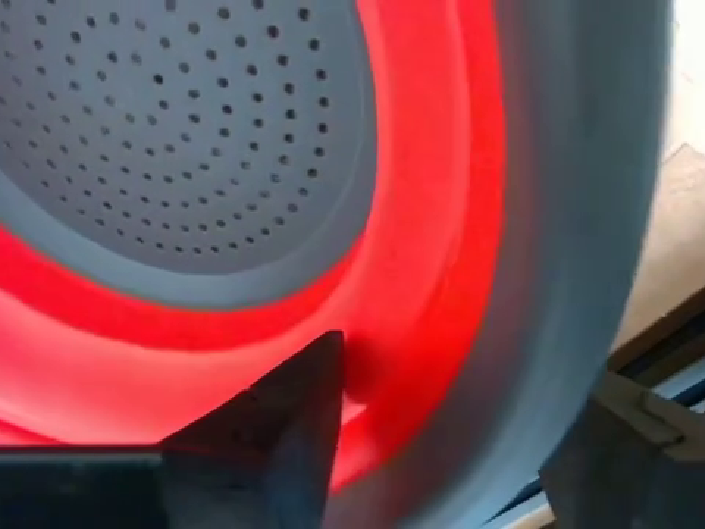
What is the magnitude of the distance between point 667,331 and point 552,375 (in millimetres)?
104

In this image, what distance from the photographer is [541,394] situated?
61 millimetres

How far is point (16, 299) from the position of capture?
0.146 meters

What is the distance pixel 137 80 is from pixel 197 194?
0.103 feet

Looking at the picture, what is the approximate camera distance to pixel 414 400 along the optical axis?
8.2 centimetres

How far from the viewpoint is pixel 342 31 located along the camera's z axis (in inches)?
4.07

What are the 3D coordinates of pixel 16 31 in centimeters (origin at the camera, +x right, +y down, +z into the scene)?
(-8.3, -5.8, 12.2)

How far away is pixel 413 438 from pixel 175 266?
0.093 metres

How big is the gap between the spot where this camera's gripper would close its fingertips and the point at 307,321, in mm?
31

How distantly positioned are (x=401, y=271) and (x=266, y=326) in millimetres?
57

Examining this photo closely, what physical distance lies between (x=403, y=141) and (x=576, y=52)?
4.3cm

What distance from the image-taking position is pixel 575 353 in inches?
2.21

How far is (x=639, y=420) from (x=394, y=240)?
1.89 inches

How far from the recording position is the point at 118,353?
5.60 inches

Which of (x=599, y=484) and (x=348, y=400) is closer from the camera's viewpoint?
(x=599, y=484)

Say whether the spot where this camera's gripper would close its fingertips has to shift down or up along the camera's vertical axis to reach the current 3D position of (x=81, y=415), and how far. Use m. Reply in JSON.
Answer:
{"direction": "down", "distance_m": 0.024}

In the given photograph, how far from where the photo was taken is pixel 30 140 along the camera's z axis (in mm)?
137

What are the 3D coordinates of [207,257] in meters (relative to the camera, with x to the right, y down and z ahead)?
(-0.042, -0.002, 0.139)

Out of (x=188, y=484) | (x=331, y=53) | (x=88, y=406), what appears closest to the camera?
(x=188, y=484)

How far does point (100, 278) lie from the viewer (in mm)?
150

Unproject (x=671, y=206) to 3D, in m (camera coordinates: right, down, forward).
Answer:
(0.085, -0.015, 0.120)

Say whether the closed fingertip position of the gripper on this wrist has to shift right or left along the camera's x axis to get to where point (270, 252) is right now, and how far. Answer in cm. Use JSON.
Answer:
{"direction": "left", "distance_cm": 3.9}

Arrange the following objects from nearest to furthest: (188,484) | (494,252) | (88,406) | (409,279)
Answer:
(188,484), (494,252), (409,279), (88,406)

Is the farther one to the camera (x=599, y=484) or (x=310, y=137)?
(x=310, y=137)

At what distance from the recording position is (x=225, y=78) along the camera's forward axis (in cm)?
11.7

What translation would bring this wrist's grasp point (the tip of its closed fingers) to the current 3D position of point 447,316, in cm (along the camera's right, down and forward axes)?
(-0.2, -1.1, -3.4)
